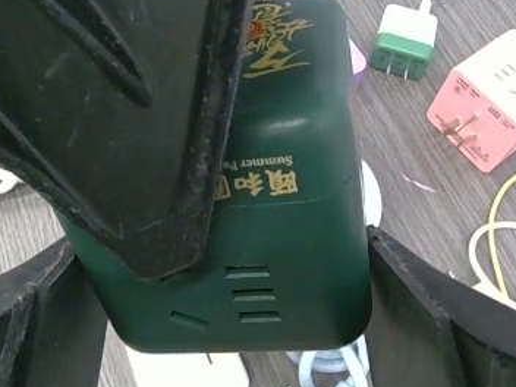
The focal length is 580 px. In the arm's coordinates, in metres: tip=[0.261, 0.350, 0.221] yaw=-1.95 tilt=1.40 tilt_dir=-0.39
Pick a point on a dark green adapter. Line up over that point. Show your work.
Dark green adapter: pixel (280, 283)
Going straight down, the gripper lands at: (237, 238)
Error right in the image ≈ 0.006 m
Error up in the image ≈ -0.024 m
Image right, in the arm's axes = (cos(yaw), sin(yaw)) = (cos(-1.95), sin(-1.95)) = (-0.370, -0.929)
Image up, in the arm's axes = (-sin(yaw), cos(yaw)) = (0.929, -0.370)
Move = error right × image right + error up × image up = 0.006 × (-0.370, -0.929) + (-0.024) × (0.929, -0.370) = (-0.025, 0.003) m
Goal = tip + move = (0.261, 0.350) + (-0.025, 0.003) = (0.236, 0.353) m
Length of the move = √((-0.025)² + 0.003²) = 0.025 m
Lined up before moving (within 0.02 m)? 0.025 ≥ 0.02, so no
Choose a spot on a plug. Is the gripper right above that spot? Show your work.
Plug: pixel (403, 46)
Going straight down, the gripper lands at: (237, 238)
Error right in the image ≈ 0.122 m
Error up in the image ≈ 0.221 m
Image right, in the arm's axes = (cos(yaw), sin(yaw)) = (cos(-1.95), sin(-1.95)) = (-0.370, -0.929)
Image up, in the arm's axes = (-sin(yaw), cos(yaw)) = (0.929, -0.370)
Move = error right × image right + error up × image up = 0.122 × (-0.370, -0.929) + 0.221 × (0.929, -0.370) = (0.160, -0.195) m
Goal = tip + move = (0.261, 0.350) + (0.160, -0.195) = (0.421, 0.155) m
Length of the move = √(0.160² + (-0.195)²) = 0.252 m
Lined up (within 0.02 m)? 0.252 ≥ 0.02, so no
